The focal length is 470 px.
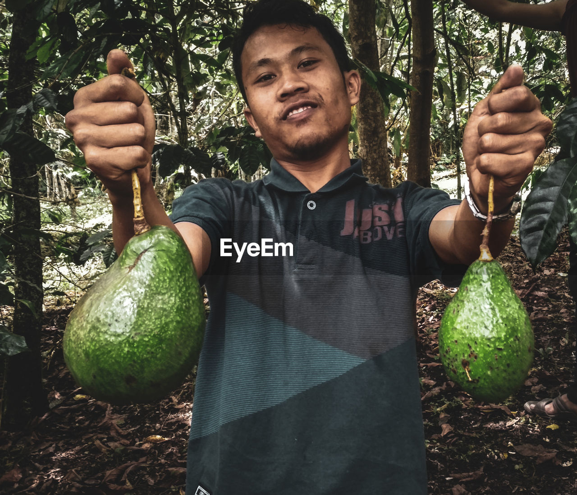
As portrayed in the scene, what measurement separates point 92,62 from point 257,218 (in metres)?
1.45

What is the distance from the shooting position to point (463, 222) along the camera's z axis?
107 centimetres

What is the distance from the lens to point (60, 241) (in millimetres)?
2447

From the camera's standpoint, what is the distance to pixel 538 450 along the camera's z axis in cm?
246

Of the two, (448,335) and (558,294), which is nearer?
(448,335)

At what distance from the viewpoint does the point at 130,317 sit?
750 mm

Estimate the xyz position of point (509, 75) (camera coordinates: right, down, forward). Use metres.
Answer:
(0.37, -0.29, 0.78)

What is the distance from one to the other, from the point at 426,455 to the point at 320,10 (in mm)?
4129

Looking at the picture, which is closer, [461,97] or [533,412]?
[533,412]

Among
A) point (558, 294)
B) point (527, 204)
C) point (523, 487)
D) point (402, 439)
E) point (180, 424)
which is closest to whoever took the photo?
point (527, 204)

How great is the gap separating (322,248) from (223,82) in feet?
7.95

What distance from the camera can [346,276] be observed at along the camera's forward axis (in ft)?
4.83

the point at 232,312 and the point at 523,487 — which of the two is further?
the point at 523,487

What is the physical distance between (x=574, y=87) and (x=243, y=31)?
102 cm

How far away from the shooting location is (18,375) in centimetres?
268

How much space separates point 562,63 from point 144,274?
5.38 metres

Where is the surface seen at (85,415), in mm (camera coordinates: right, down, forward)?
(-1315, 1087, 3020)

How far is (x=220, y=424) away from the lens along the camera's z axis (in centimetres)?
138

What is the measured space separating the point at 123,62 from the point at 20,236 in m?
1.70

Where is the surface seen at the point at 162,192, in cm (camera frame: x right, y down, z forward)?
(-142, -61, 523)

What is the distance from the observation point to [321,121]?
1.44m

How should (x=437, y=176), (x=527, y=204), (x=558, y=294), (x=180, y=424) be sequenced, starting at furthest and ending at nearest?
(x=437, y=176) > (x=558, y=294) > (x=180, y=424) > (x=527, y=204)

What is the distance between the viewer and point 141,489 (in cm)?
245
